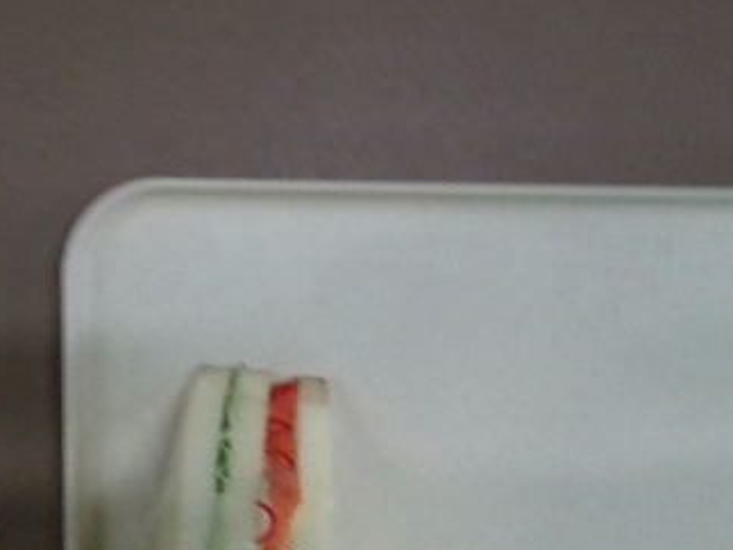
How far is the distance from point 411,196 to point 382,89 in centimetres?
4.1

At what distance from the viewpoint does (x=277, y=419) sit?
31.1cm

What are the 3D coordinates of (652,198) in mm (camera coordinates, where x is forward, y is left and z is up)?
(358, -110, 29)

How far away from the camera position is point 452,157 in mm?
340

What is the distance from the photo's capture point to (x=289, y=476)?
29.5 centimetres

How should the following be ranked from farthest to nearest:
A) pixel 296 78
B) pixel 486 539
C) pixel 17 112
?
pixel 486 539 → pixel 296 78 → pixel 17 112

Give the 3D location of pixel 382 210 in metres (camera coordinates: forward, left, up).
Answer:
(0.332, -0.005, 0.024)

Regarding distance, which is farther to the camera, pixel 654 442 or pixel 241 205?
pixel 654 442

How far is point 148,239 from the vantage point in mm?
310

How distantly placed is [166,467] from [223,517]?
4.9cm

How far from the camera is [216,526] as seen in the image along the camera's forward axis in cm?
27.3

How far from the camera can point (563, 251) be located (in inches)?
13.79

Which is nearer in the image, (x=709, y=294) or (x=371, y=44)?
(x=371, y=44)

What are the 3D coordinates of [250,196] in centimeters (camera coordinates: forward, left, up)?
(32.0, 4.3, 2.8)

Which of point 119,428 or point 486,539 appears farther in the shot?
point 486,539

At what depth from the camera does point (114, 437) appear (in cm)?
31.0

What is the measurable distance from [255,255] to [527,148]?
0.113 metres

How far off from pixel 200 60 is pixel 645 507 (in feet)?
0.805

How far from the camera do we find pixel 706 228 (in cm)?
36.5

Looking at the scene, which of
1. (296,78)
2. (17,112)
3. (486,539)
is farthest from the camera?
(486,539)

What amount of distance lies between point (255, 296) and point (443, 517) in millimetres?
112

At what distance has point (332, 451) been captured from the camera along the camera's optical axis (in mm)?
330

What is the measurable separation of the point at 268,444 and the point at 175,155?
0.108 metres
